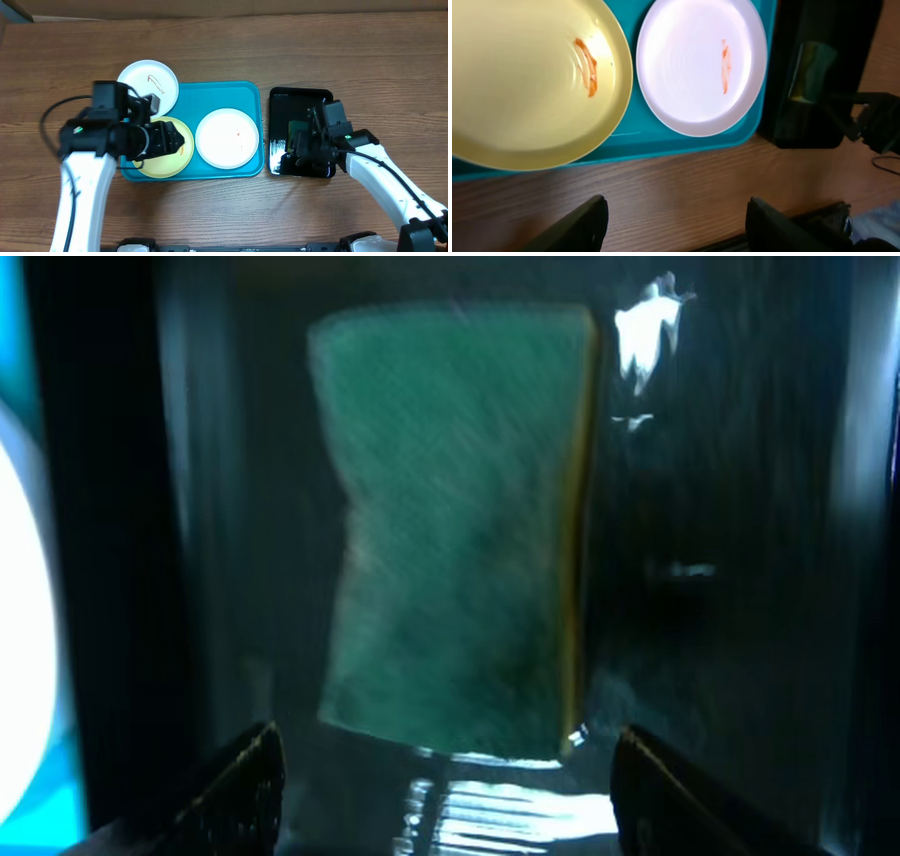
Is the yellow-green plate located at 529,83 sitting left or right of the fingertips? left
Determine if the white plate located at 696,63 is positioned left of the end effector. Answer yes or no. no
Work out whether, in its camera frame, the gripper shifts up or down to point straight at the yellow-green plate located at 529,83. up
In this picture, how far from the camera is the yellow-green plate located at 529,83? around 217 mm
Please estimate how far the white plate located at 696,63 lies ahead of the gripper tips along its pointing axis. around 224 mm
